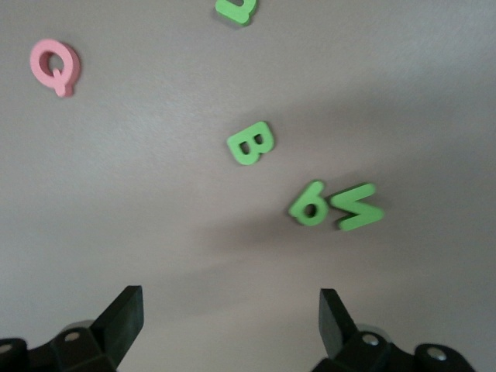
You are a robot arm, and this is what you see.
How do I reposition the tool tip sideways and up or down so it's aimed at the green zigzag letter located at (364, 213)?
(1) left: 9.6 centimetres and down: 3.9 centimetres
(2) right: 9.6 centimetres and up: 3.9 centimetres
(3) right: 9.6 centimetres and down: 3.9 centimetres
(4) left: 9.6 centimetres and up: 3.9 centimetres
2
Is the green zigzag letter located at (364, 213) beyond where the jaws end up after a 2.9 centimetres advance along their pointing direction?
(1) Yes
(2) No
1
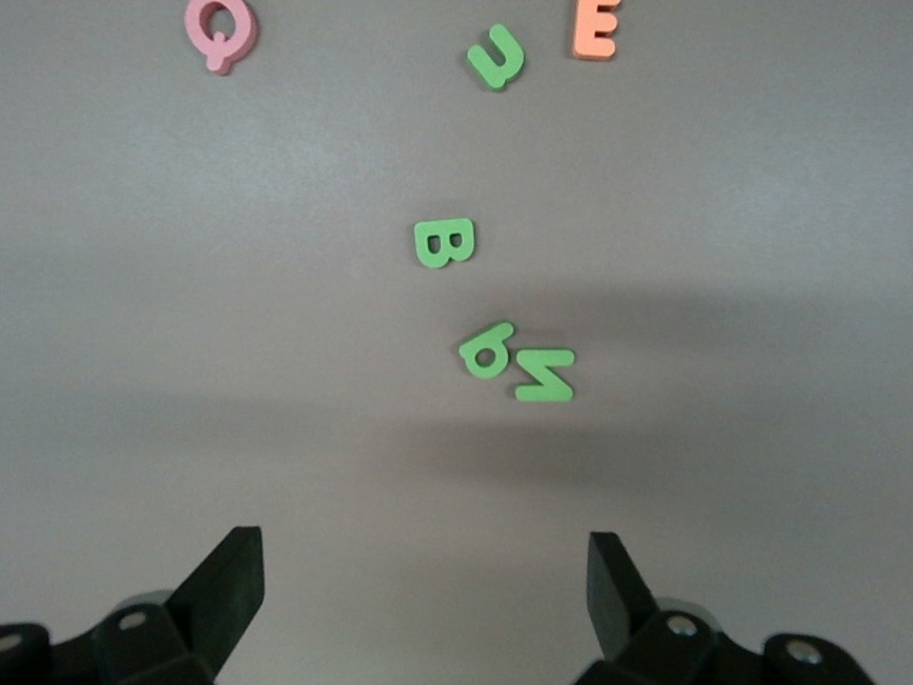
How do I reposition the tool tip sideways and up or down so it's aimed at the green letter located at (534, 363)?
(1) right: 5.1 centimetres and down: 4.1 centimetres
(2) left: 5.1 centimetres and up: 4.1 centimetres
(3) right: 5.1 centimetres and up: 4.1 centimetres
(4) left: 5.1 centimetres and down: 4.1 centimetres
3
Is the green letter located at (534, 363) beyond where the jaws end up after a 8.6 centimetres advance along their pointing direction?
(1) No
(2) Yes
2
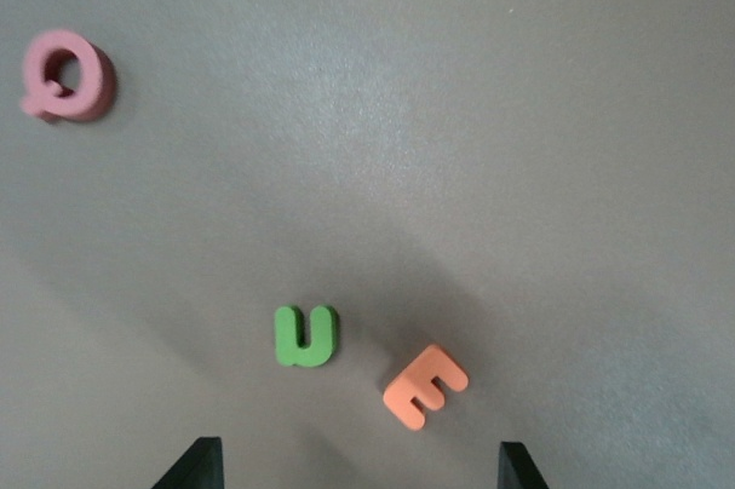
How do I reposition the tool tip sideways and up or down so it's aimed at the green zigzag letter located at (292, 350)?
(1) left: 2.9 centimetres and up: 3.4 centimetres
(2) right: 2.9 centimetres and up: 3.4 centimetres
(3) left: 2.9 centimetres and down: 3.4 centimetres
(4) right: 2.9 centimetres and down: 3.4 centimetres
1
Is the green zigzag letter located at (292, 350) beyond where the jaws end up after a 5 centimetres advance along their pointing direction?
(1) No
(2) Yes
1
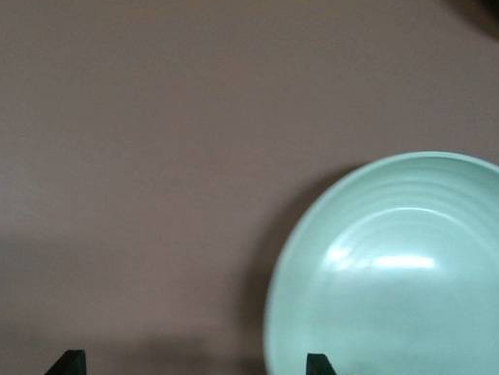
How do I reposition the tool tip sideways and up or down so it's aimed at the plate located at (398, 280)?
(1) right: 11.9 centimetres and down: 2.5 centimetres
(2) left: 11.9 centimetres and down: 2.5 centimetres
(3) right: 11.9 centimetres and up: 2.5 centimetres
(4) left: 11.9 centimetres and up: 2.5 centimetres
3
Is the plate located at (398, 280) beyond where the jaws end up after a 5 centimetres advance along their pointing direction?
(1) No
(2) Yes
2
